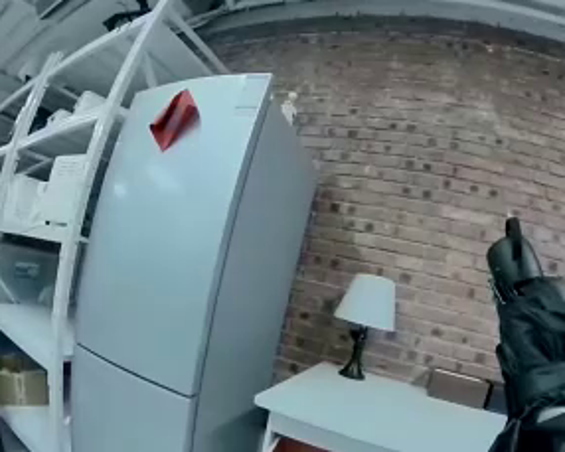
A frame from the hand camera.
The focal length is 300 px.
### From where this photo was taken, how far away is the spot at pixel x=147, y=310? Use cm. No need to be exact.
The depth is 74 centimeters.

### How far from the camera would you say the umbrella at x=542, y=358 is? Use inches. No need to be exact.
Its depth is about 5 inches.

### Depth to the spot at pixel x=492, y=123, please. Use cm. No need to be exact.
Estimated at 115 centimeters.

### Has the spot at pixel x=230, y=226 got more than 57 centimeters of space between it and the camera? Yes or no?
yes

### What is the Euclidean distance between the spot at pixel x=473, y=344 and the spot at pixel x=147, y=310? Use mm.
Close to 1102 millimeters.

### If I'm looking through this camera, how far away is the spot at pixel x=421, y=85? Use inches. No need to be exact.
Depth: 52 inches.

